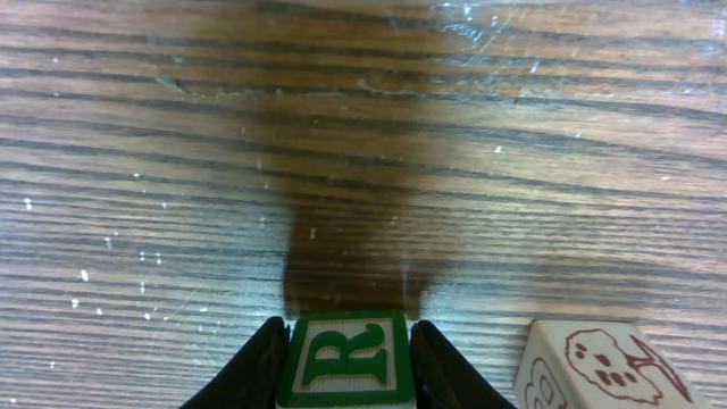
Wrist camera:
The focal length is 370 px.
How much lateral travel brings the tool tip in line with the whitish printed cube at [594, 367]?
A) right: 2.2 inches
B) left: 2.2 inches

A) right: 2.2 inches

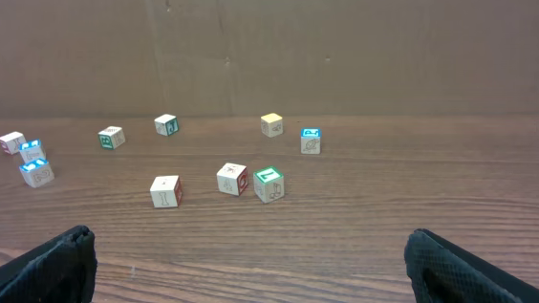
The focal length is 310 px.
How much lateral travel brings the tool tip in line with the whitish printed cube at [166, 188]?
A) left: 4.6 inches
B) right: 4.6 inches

A) left: 4.6 inches

